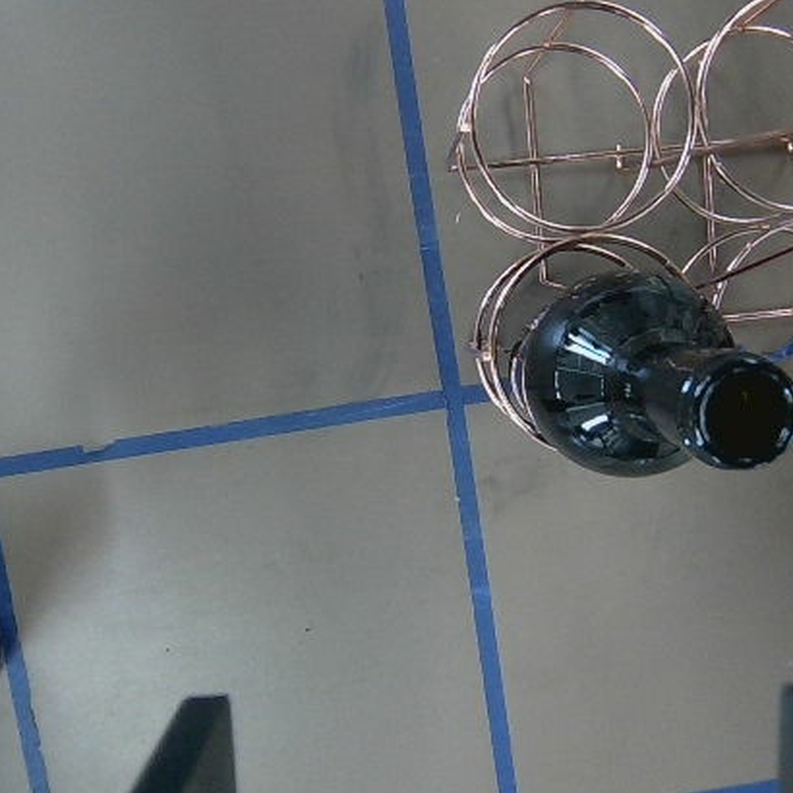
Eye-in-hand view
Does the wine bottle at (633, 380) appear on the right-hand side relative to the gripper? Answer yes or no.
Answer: Yes.
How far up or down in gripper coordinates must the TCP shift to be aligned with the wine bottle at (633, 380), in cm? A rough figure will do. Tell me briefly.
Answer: Move the gripper 5 cm up.
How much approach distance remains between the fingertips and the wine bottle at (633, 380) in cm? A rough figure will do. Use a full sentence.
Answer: The fingertips would come level with the wine bottle at (633, 380) after a forward move of 11 cm.
